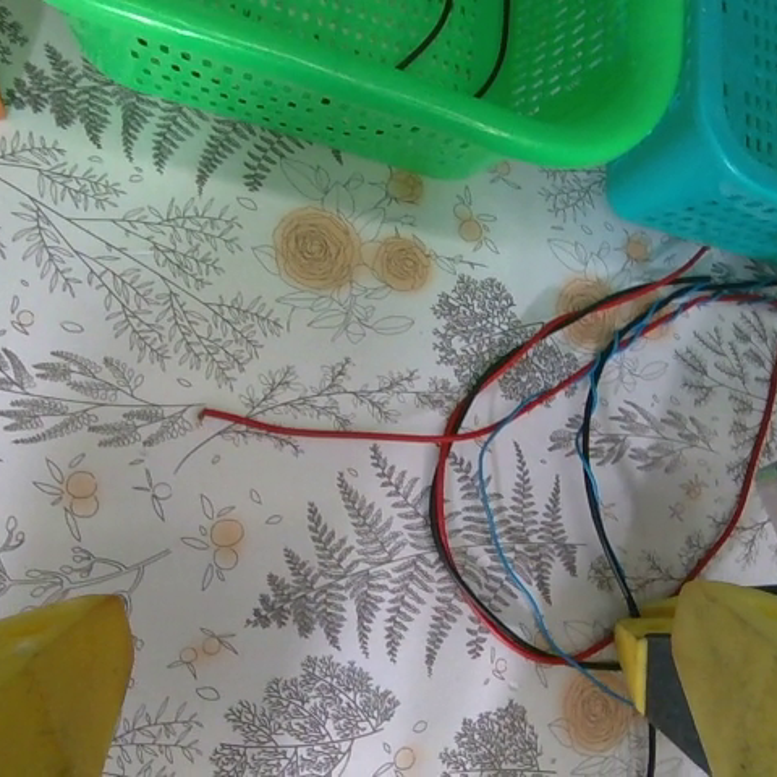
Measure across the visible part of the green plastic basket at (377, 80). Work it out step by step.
Real size ~ 21.5 cm
Opposite edges: (135, 89), (674, 89)
Size in the image = 674 - 135 = 539 px
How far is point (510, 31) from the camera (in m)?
0.329
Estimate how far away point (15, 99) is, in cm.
25.1
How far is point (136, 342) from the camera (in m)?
0.253
